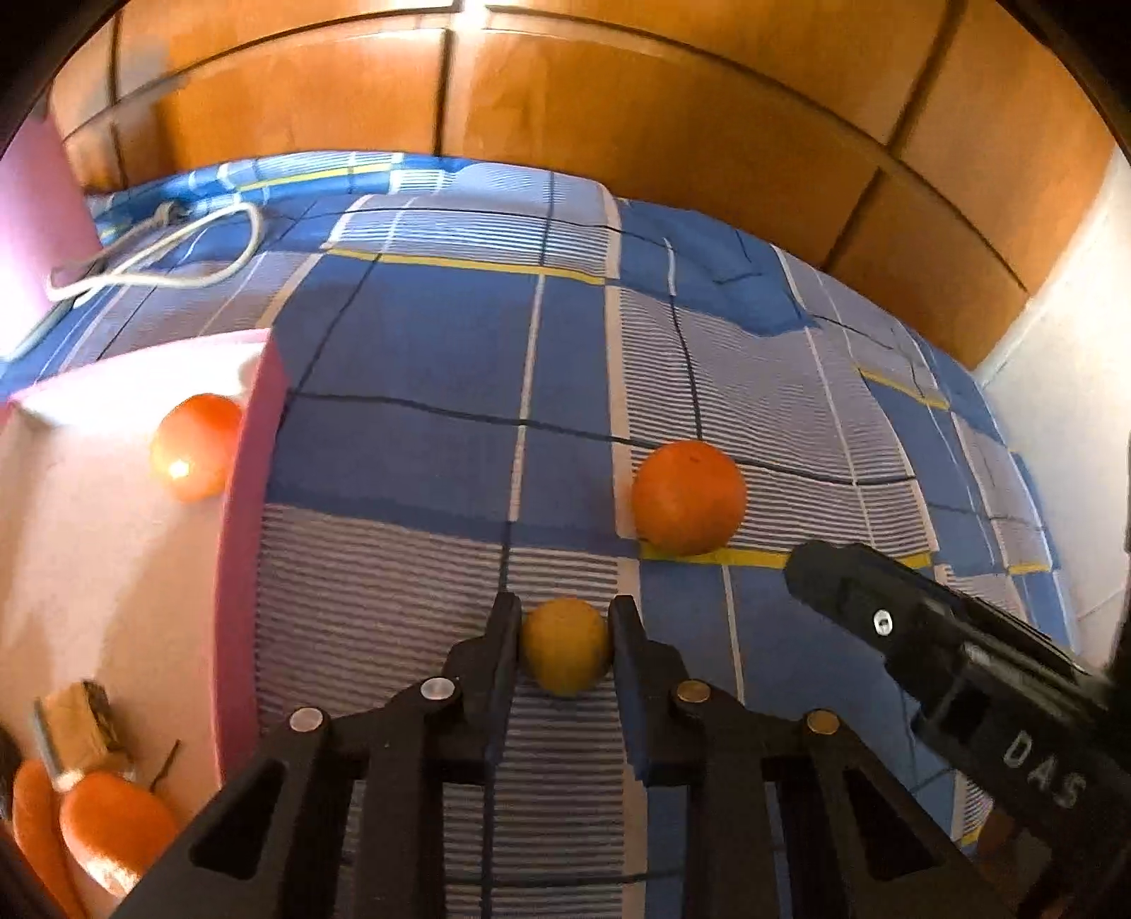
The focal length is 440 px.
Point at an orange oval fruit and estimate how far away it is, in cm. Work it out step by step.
Pixel: (689, 489)
Opposite edges: (689, 441), (689, 555)
Span in the image = 555 − 441 = 114 px
Physical span ≈ 3.7 cm
Depth = focal length × physical span / span in the image = 440 × 3.7 / 114 = 14.3 cm
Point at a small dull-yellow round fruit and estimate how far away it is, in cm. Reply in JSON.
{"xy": [567, 646], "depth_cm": 10.5}
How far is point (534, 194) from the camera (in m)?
0.257
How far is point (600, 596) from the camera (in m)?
0.136
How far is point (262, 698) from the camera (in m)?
0.092
